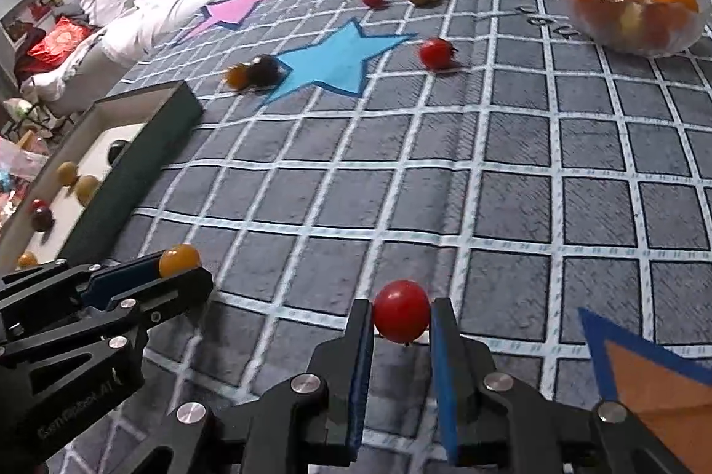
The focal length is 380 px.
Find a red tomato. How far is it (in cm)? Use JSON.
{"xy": [402, 311], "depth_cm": 11.1}
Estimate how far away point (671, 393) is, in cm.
9.9
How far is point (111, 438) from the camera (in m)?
0.13
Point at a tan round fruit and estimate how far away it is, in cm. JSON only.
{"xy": [88, 183], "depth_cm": 23.3}
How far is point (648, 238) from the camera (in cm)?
13.7
